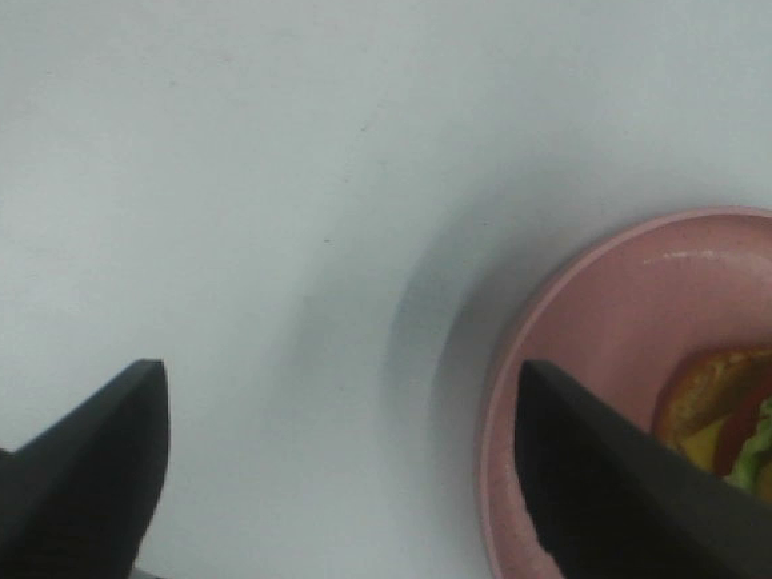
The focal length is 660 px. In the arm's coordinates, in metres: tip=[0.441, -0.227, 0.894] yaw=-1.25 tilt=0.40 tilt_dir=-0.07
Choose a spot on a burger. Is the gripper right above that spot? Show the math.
Burger: at (722, 423)
Going straight down, the gripper lands at: (282, 316)
Offset right in the picture ≈ 0.150 m
Offset up in the picture ≈ -0.034 m
Picture right, in the arm's axes = (cos(yaw), sin(yaw)) = (cos(-1.25), sin(-1.25)) = (0.315, -0.949)
Picture up, in the arm's axes = (-sin(yaw), cos(yaw)) = (0.949, 0.315)
Move = offset right × picture right + offset up × picture up = 0.150 × (0.315, -0.949) + (-0.034) × (0.949, 0.315) = (0.015, -0.153) m
New position = tip + move = (0.441, -0.227) + (0.015, -0.153) = (0.456, -0.380) m
Length of the move = √(0.015² + (-0.153)²) = 0.154 m
Lined up (within 0.02 m)? 0.154 ≥ 0.02, so no
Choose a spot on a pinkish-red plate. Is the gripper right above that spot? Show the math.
Pinkish-red plate: at (606, 326)
Going straight down, the gripper lands at: (282, 316)
Offset right in the picture ≈ 0.130 m
Offset up in the picture ≈ -0.005 m
Picture right, in the arm's axes = (cos(yaw), sin(yaw)) = (cos(-1.25), sin(-1.25)) = (0.315, -0.949)
Picture up, in the arm's axes = (-sin(yaw), cos(yaw)) = (0.949, 0.315)
Move = offset right × picture right + offset up × picture up = 0.130 × (0.315, -0.949) + (-0.005) × (0.949, 0.315) = (0.036, -0.125) m
New position = tip + move = (0.441, -0.227) + (0.036, -0.125) = (0.477, -0.352) m
Length of the move = √(0.036² + (-0.125)²) = 0.130 m
Lined up (within 0.02 m)? 0.130 ≥ 0.02, so no
